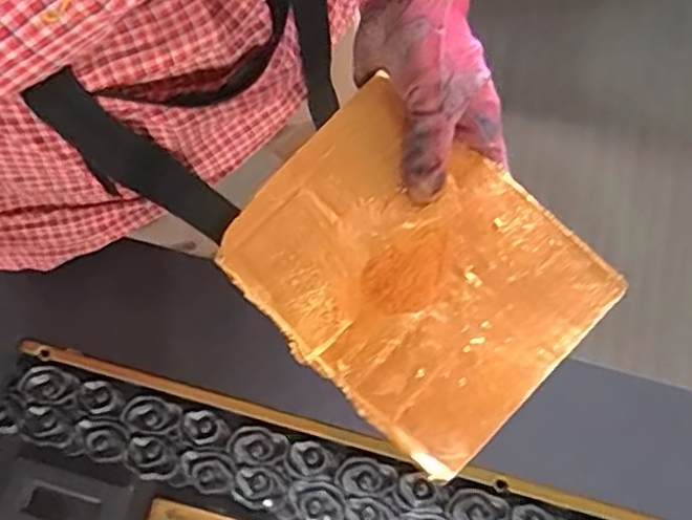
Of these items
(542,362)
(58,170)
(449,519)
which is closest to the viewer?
(542,362)

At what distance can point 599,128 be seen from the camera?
4.113 ft

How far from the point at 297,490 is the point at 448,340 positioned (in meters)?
0.245

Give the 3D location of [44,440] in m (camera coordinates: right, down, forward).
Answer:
(-0.238, 0.143, 0.548)

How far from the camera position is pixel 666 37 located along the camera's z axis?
4.115ft

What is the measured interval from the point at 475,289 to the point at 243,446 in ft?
0.896

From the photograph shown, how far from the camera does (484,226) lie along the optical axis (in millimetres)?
361

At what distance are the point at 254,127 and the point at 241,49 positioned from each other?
9.2cm

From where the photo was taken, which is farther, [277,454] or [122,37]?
[277,454]

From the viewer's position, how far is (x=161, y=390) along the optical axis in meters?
0.556

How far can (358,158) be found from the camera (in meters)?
0.373

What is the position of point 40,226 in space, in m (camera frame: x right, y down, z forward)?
(-0.214, -0.023, 0.486)

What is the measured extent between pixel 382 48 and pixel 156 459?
36.4cm

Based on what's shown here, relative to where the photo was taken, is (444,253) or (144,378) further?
(144,378)

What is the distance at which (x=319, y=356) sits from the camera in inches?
14.06

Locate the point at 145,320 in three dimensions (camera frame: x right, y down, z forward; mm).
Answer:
(-165, 49, 569)

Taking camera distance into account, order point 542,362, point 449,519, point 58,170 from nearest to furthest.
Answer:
1. point 542,362
2. point 58,170
3. point 449,519

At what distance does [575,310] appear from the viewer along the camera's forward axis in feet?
1.156

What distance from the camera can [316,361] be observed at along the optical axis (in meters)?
0.357

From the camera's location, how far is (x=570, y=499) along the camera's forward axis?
518 millimetres

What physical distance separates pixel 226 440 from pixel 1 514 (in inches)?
7.14

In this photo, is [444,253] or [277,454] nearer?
[444,253]

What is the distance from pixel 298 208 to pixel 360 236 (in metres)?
0.036
